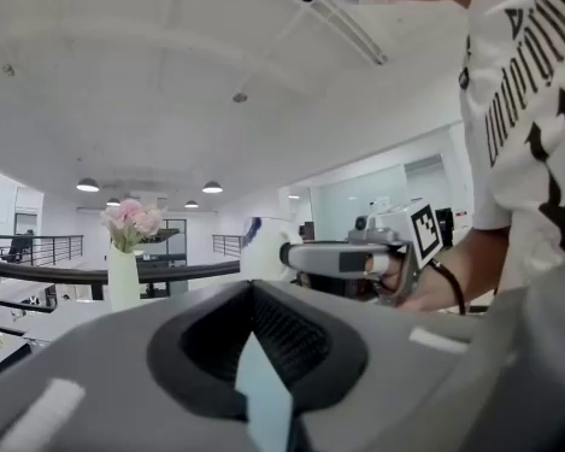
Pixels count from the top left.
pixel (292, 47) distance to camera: 1.7 meters.
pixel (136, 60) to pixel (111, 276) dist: 2.9 meters.
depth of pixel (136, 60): 1.3 meters.
